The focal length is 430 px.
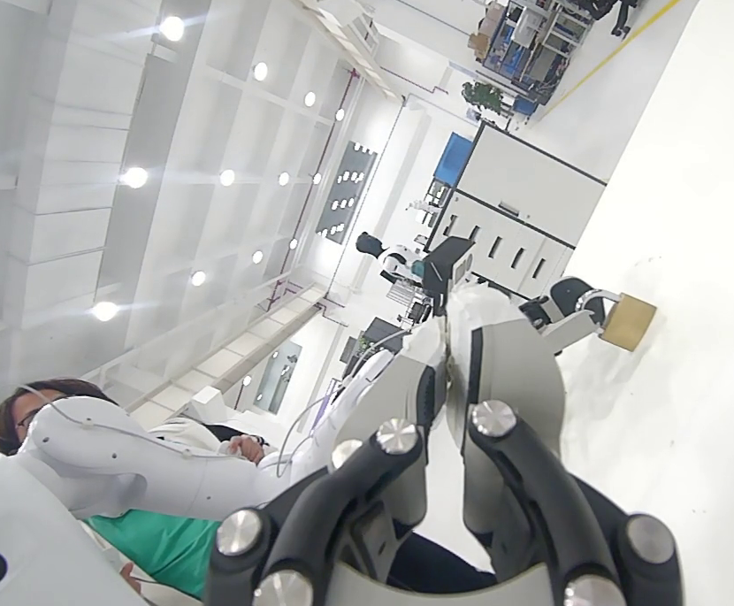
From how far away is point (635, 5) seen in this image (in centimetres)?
381.2

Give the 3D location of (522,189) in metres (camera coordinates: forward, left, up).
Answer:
(2.332, -0.886, 0.648)

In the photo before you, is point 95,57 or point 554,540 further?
point 95,57

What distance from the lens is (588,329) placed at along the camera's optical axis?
0.34 m

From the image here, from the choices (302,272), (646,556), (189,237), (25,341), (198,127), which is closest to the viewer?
(646,556)

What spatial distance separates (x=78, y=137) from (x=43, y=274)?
1113 mm

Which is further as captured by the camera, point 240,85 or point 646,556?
point 240,85

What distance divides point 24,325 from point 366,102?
503.3 cm

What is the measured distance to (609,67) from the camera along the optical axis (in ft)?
12.18

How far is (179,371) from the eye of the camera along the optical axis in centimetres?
586.6

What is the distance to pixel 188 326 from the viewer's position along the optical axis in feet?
18.69

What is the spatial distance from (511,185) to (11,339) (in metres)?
3.97

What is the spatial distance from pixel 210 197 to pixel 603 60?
4.40 metres

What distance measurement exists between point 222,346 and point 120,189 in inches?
117.27

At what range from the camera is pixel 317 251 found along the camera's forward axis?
6.86m

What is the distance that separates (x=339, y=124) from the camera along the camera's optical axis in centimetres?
646.9

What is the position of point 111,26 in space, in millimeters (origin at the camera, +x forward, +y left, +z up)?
(3129, 1802, 1957)

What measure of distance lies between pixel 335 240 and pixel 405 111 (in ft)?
7.15

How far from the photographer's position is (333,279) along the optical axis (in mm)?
6530

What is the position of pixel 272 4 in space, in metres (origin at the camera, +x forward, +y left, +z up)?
(4.551, 0.979, 3.122)

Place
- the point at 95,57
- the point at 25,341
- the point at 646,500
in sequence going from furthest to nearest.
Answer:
1. the point at 25,341
2. the point at 95,57
3. the point at 646,500

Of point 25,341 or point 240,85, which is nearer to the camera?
point 25,341

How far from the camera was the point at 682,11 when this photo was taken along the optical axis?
101.20 inches
